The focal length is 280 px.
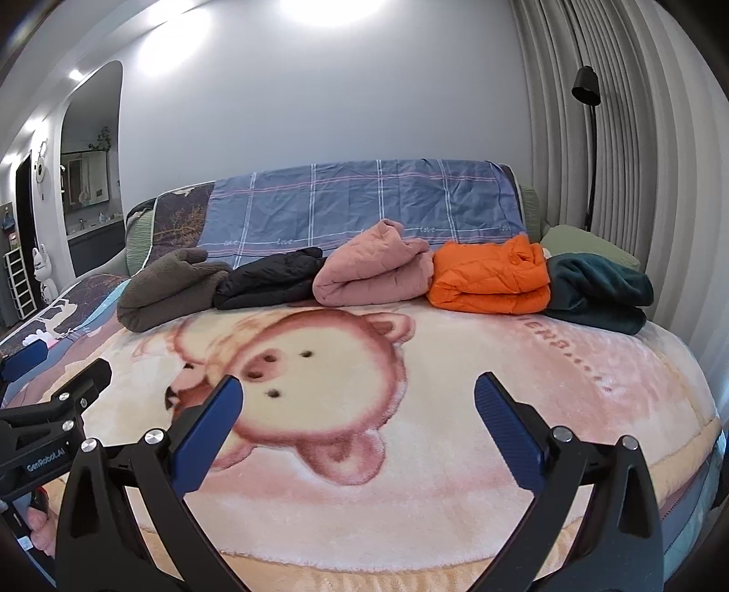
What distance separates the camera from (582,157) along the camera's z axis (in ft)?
3.037

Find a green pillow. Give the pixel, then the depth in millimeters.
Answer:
[588,242], 829 millimeters

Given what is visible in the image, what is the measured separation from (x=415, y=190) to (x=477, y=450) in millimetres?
1172

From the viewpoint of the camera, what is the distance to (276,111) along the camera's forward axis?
4.004ft

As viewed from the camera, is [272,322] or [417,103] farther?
[417,103]

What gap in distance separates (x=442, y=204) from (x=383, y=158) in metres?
0.410

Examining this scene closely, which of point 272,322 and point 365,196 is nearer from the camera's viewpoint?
point 272,322

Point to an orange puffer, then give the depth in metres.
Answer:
[490, 278], 0.430 metres

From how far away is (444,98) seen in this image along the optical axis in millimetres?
1210

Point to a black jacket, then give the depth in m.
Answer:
(269, 280), 0.533 m

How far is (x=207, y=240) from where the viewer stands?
45.30 inches

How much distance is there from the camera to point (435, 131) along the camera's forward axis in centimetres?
127.8

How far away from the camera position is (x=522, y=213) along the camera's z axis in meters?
1.187

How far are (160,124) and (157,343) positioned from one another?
1695 millimetres

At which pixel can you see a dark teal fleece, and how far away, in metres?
(597, 292), 0.354 metres

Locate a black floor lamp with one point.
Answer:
(586, 86)

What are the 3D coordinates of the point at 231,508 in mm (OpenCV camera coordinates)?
(-111, 181, 166)

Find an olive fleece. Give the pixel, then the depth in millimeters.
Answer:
(171, 287), 487 millimeters

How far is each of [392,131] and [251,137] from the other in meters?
0.766

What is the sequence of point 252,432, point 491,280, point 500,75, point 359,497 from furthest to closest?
point 500,75
point 491,280
point 252,432
point 359,497

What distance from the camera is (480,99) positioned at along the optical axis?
1.204 metres

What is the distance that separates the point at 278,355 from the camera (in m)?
0.380

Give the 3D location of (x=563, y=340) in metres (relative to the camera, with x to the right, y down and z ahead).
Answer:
(0.305, 0.067, 0.336)
